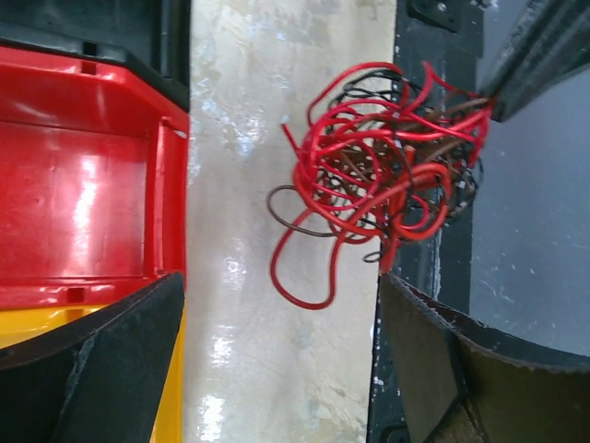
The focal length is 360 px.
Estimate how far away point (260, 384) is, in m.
0.276
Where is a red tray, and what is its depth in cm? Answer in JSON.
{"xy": [93, 143], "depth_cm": 24.4}
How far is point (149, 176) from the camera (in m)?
0.233
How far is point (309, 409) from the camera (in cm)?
29.0
